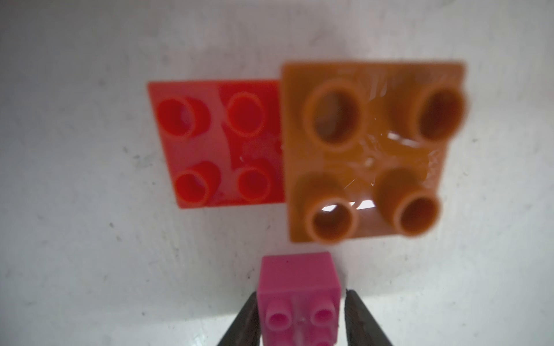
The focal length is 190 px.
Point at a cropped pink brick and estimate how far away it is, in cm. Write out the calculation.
Pixel: (299, 286)
Edge pixels: (257, 299), (339, 299)
Apparent size = 339 − 257 = 82 px
True size ≈ 3.4 cm
Distance = focal length × true size / apparent size = 190 × 3.4 / 82 = 7.9 cm
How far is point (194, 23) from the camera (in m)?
0.059
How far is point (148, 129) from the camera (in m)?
0.068
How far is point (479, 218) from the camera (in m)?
0.092
